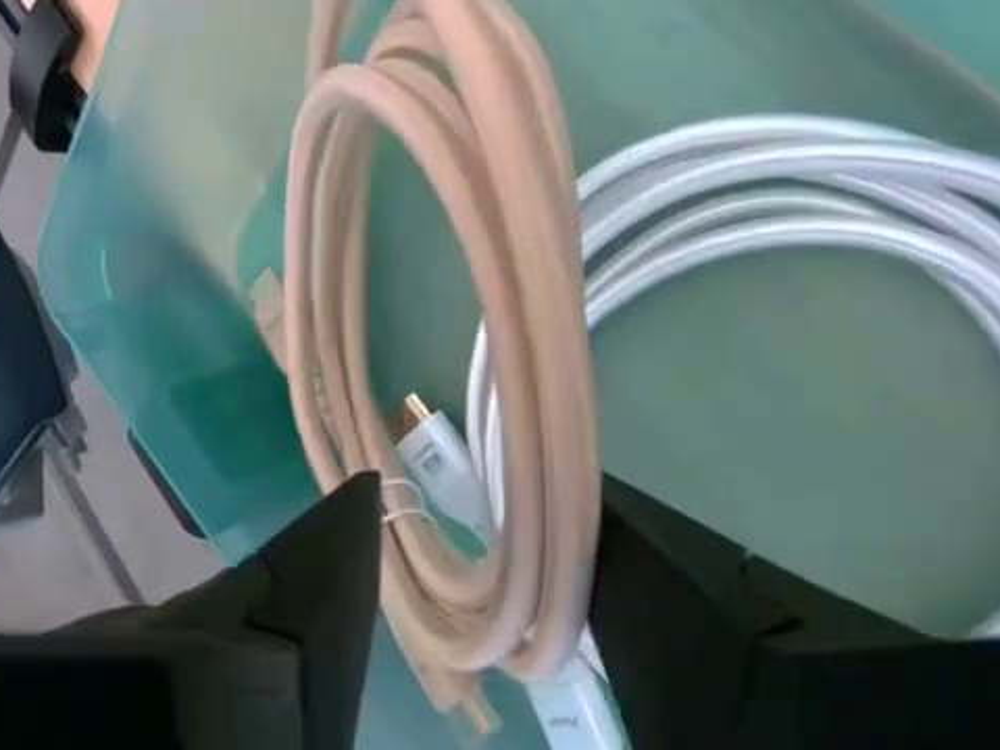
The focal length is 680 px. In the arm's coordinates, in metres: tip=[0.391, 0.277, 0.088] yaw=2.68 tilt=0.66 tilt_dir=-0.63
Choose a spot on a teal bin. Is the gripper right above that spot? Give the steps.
Teal bin: pixel (809, 398)
Where the gripper would land: (638, 391)
Error right in the picture ≈ 0.037 m
Error up in the picture ≈ 0.004 m
Picture right, in the arm's axes = (cos(yaw), sin(yaw)) = (cos(2.68), sin(2.68)) = (-0.895, 0.445)
Picture up, in the arm's axes = (-sin(yaw), cos(yaw)) = (-0.445, -0.895)
Move = error right × picture right + error up × picture up = 0.037 × (-0.895, 0.445) + 0.004 × (-0.445, -0.895) = (-0.035, 0.013) m
Target = tip + move = (0.391, 0.277) + (-0.035, 0.013) = (0.356, 0.290) m
Length of the move = √((-0.035)² + 0.013²) = 0.037 m
Lined up (within 0.02 m)? 0.037 ≥ 0.02, so no
